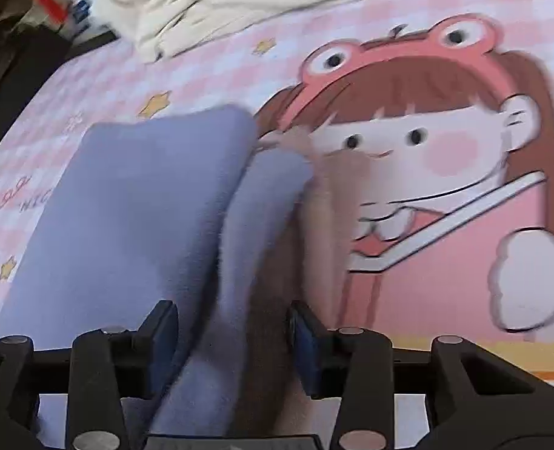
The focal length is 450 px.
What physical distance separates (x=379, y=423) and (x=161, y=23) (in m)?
0.45

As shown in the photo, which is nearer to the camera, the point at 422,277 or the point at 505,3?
the point at 422,277

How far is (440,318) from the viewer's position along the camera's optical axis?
172 mm

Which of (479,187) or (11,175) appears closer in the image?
(479,187)

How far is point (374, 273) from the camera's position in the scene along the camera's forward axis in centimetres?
19.8

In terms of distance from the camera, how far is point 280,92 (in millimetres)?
306

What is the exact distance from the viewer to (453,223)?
19.2 centimetres

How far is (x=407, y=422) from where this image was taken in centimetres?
15.0

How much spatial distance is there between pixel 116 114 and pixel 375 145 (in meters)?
0.28

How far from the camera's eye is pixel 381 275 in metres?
0.20

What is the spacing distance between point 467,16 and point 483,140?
11.3cm

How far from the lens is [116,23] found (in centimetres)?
45.6

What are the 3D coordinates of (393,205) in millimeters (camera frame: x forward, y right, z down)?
(213, 56, -9)

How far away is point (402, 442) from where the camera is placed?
0.15 metres

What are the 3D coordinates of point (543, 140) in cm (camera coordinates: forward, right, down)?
(19.0, 13.1, -3.9)

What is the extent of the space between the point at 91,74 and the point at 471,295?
52.4cm

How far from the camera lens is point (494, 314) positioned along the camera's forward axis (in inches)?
6.36

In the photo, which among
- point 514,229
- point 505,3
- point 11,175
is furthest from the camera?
point 11,175

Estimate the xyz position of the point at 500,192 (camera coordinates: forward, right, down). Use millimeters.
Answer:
(188, 102, -13)

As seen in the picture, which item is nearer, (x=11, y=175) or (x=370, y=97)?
(x=370, y=97)

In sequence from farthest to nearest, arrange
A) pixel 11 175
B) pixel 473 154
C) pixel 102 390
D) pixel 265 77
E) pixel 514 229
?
1. pixel 11 175
2. pixel 265 77
3. pixel 473 154
4. pixel 514 229
5. pixel 102 390

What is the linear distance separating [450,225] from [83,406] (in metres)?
0.17

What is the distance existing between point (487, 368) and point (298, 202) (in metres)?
0.10
